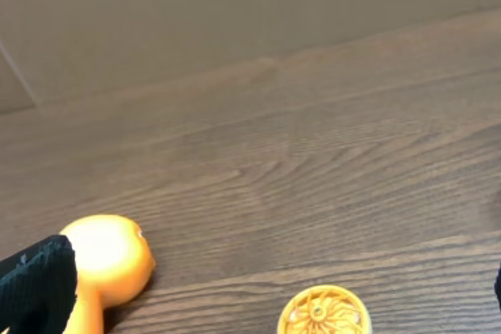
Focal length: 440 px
Is the orange toy @ (115, 262) currently positioned left of the claw?
A: Yes
B: No
=> A
From the gripper, is the yellow disc @ (325, 314) toward the right or left edge of the image?
A: left
B: right
=> B
In which vertical direction, as seen in the image, should the gripper move to get farther from the orange toy @ (115, 262)?
A: up
B: down
=> A
If the robot picked up the orange toy @ (115, 262) and carried it over to the yellow disc @ (325, 314), would it move up or down in the image?
A: down
B: up
=> A
